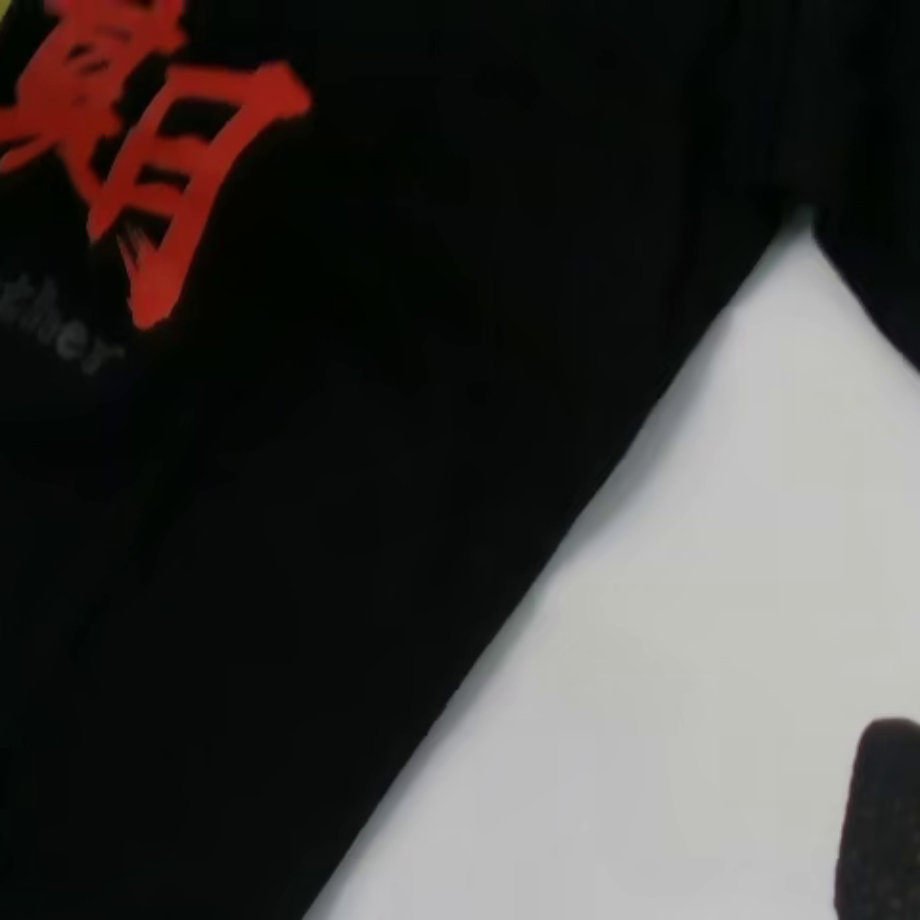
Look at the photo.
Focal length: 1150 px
The lateral correction needed for the garment at <165, 455> is to the left.
Seen from the camera, the garment at <165, 455> lies at a depth of 28.1 cm.
